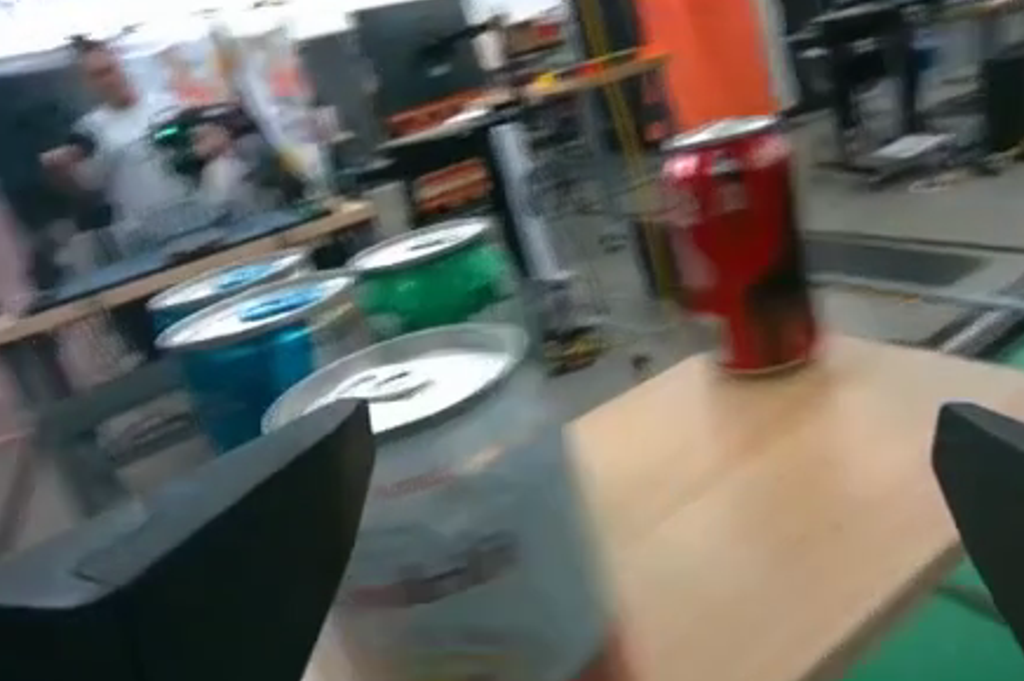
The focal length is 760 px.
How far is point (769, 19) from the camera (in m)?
5.284
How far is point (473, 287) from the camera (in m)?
0.282
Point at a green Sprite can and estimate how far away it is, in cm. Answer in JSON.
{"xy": [435, 271], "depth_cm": 27.7}
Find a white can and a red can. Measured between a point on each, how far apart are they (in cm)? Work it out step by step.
White can: at (473, 621), depth ≈ 15.5 cm
Red can: at (729, 172), depth ≈ 34.9 cm
Gap across the image ≈ 15.3 cm
Depth gap = 34.9 − 15.5 = 19.4 cm
Distance = √(gap across the image² + depth gap²) = √(15.3² + 19.4²) = 24.7 cm
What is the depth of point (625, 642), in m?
0.243
